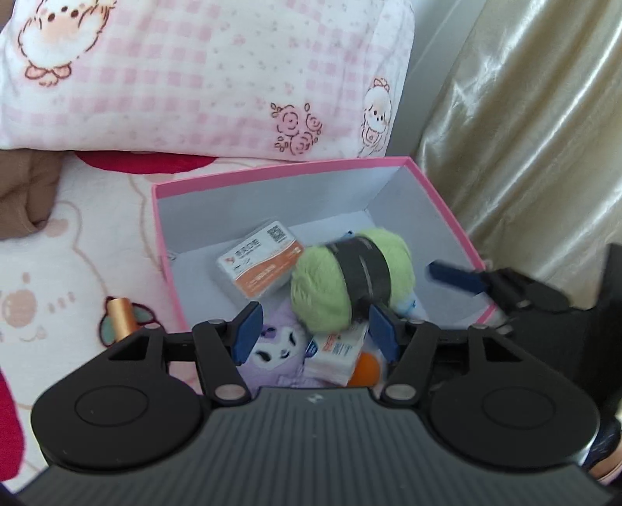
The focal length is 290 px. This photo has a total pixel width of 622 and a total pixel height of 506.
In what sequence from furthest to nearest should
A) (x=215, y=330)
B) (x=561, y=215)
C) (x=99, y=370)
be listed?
(x=561, y=215) → (x=215, y=330) → (x=99, y=370)

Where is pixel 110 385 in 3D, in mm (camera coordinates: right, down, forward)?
(-51, 36, 52)

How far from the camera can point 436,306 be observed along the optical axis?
0.34 meters

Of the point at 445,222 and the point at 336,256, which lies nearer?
the point at 336,256

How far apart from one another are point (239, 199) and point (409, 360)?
0.678 ft

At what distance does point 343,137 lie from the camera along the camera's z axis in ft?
1.35

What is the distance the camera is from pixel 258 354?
21.5cm

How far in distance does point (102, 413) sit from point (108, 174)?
31.7cm

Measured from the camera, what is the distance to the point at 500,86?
0.47 metres

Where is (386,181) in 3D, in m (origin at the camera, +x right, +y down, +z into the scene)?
(0.094, -0.075, 0.361)

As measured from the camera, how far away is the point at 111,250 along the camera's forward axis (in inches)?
9.36

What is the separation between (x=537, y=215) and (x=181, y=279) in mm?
682

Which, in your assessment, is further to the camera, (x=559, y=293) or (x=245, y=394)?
(x=559, y=293)

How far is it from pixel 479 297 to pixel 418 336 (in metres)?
0.24

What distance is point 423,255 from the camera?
0.34m

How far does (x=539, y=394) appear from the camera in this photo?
48mm

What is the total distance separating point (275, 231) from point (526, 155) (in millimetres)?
548

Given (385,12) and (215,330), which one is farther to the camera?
(385,12)

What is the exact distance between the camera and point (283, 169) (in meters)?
0.24

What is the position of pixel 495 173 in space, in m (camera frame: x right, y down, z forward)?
(0.416, -0.151, 0.557)

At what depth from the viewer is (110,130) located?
220mm

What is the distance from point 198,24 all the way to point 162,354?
31.6 centimetres

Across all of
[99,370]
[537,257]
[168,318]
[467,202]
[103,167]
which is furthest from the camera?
[467,202]
